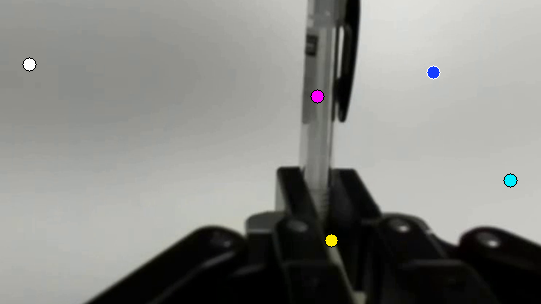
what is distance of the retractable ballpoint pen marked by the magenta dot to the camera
0.171 meters.
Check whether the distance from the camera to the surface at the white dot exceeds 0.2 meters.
Yes.
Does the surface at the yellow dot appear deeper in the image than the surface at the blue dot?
No.
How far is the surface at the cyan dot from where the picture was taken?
0.357 meters.
